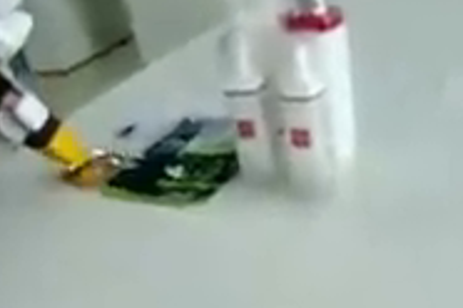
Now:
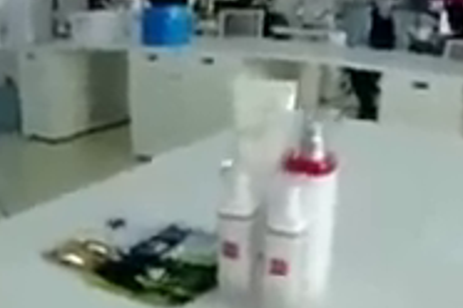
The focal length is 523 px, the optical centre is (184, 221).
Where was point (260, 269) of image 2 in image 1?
[281, 145]
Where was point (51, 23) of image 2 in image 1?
out of view
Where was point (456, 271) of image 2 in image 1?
out of view
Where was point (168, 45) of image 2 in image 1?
out of view
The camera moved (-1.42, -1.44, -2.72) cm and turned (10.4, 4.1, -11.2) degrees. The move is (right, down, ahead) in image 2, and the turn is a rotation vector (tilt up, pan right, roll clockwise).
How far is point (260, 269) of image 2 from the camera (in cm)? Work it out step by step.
Match in image 1: (281, 145)
Lens distortion: small
Without the rotation = (281, 145) rotated by (-10.4, -4.1, 11.2) degrees = (246, 256)
Shift in x = 246 − 260 = -14 px
Pixels from centre = 246 − 184 = 62 px
Depth = (focal length × move right − pixels from centre × move ahead) ÷ shift = (523 × (-1.42) − 62 × (-2.72)) ÷ (-14) = (-742.66 − (-168.64)) ÷ (-14) = -574.02 ÷ (-14) = 41.0 cm
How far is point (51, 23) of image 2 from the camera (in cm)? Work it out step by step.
Match in image 1: out of view, so can't triangulate
Depth by eye ≈ 385.7 cm
